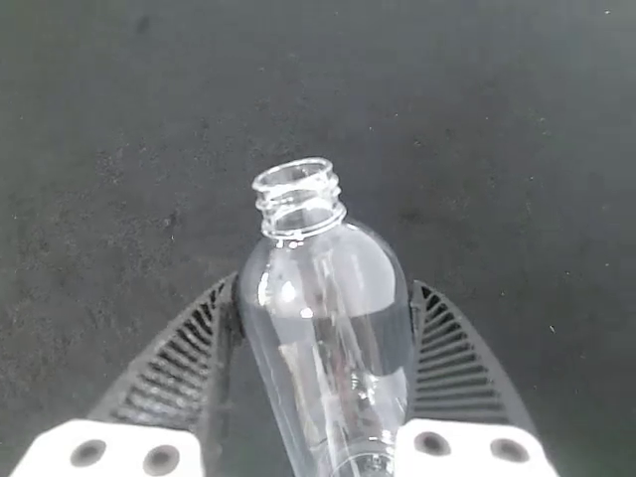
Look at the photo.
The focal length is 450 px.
<question>Tell me the distance from the camera to the surface at column 43, row 50. In centimeters, please. Answer in JSON.</question>
<answer>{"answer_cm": 34.7}</answer>
<question>What's the straight distance from the surface at column 430, row 246 over to the surface at column 192, row 64 (centimeters)? Answer in JSON.</question>
<answer>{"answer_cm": 21.4}</answer>
<question>Let me know the depth of the surface at column 430, row 246. In centimeters, please. Answer in JSON.</question>
<answer>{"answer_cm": 27.1}</answer>
<question>the surface at column 176, row 106 further than 20 cm from cam
Answer in JSON.</question>
<answer>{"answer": true}</answer>
